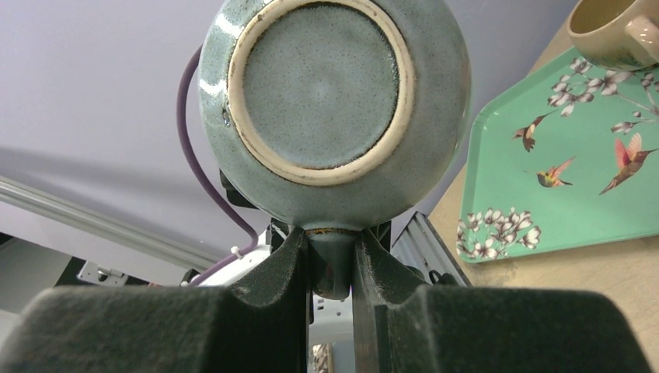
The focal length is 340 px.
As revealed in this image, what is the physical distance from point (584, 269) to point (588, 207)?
70mm

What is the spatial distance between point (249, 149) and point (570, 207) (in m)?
0.42

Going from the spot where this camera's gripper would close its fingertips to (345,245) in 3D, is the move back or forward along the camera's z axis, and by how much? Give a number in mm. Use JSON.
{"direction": "back", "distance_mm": 36}

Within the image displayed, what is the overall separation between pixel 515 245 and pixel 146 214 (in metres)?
0.66

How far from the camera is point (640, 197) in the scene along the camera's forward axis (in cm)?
32.7

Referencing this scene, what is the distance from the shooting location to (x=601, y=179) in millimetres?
371

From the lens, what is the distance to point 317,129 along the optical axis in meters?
0.10

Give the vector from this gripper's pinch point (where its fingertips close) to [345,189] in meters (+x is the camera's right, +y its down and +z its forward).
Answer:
(0.004, -0.016, -0.049)

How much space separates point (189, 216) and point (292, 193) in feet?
2.13

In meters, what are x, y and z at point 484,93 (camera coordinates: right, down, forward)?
(0.271, -0.180, 0.613)

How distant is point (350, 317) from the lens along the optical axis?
408 millimetres

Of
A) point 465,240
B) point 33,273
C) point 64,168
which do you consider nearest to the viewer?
point 465,240

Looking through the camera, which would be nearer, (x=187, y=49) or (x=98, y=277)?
(x=187, y=49)

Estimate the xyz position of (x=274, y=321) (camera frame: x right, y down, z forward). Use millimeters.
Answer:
(-8, 18, 46)

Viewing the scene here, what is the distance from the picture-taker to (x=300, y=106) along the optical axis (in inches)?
3.79

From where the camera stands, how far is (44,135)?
59.6 centimetres

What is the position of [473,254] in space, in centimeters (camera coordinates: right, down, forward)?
(20.7, 9.4, 50.5)

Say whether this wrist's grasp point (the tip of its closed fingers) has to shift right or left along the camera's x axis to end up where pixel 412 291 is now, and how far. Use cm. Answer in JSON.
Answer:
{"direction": "right", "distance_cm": 1.8}

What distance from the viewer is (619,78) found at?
40.2 centimetres

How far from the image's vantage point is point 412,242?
68.2cm

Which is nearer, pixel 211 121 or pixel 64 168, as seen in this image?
pixel 211 121

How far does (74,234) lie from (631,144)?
1.08 meters

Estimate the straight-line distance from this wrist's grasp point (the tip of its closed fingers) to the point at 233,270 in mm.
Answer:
261

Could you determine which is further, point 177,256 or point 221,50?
point 177,256

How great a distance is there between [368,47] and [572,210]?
40.1cm

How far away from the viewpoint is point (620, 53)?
35.1 centimetres

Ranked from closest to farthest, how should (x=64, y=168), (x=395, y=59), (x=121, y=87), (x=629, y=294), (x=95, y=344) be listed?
(x=95, y=344) < (x=395, y=59) < (x=629, y=294) < (x=121, y=87) < (x=64, y=168)
